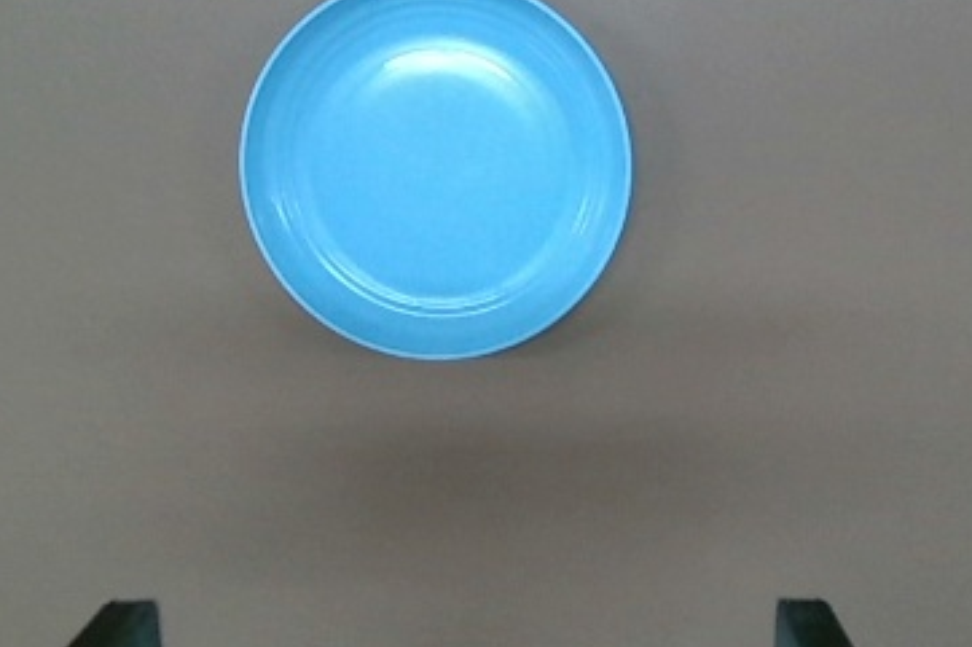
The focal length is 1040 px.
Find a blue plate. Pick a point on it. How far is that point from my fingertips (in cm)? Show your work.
Where the fingertips would meet: at (472, 622), depth ≈ 16.4 cm
Blue plate: at (433, 165), depth ≈ 54.3 cm
Forward = object depth - fingertip depth = 54.3 - 16.4 = 37.9 cm
Right of the fingertips ≈ -4.4 cm
Down from the fingertips ≈ -9.6 cm
Distance = √(forward² + right² + down²) = √(37.9² + (-4.4)² + (-9.6)²) = 39.3 cm
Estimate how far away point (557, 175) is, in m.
0.54
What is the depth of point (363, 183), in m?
0.54
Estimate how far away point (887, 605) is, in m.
0.59
